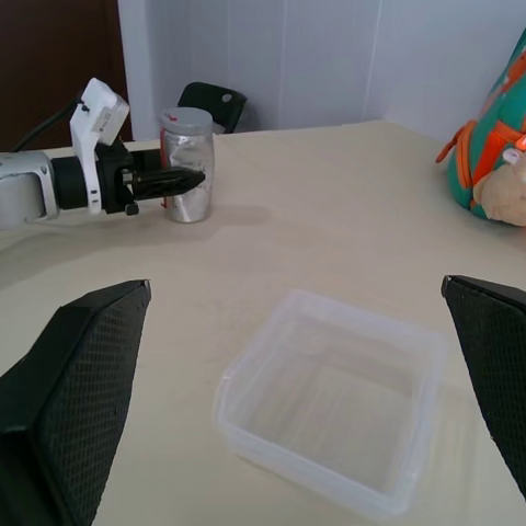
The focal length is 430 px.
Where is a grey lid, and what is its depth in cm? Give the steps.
Pixel: (185, 121)
Opposite edges: (160, 121), (212, 121)
Size in the image = 212 - 160 = 52 px
Physical size ≈ 5.1 cm
Distance from the camera = focal length * physical size / size in the image = 430 * 5.1 / 52 = 42.2 cm
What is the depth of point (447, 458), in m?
0.242
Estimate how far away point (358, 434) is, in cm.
25.3
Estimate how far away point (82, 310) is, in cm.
7.5
